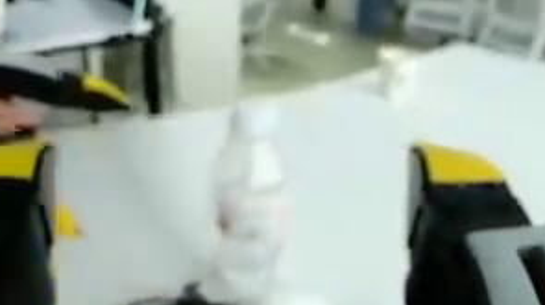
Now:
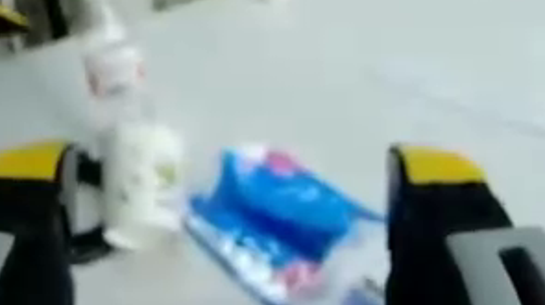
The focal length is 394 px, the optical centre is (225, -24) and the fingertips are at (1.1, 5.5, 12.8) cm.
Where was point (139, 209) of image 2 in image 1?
out of view
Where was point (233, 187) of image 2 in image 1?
out of view
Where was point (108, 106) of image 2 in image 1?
[234, 245]
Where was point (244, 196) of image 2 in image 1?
out of view
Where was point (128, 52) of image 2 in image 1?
[273, 199]
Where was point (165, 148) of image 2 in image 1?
out of view
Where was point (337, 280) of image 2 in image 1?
out of view
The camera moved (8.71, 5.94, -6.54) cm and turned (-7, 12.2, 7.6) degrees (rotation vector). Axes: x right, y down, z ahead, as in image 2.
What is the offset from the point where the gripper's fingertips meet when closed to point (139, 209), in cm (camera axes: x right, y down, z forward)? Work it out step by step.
In image 1: out of view, so can't triangulate
Depth ≈ 21.9 cm
Right of the camera ≈ -5.6 cm
Down from the camera ≈ 15.2 cm
Offset = (right, down, depth) - fingertips = (-5.6, 15.2, 21.9) - (1.1, 5.5, 12.8) = (-6.7, 9.7, 9.1) cm
Between the fingers? no
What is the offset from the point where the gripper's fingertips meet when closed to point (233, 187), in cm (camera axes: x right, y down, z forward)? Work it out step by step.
In image 1: out of view, so can't triangulate
Depth ≈ 26.9 cm
Right of the camera ≈ 0.6 cm
Down from the camera ≈ 16.1 cm
Offset = (right, down, depth) - fingertips = (0.6, 16.1, 26.9) - (1.1, 5.5, 12.8) = (-0.5, 10.6, 14.1) cm
Between the fingers? no
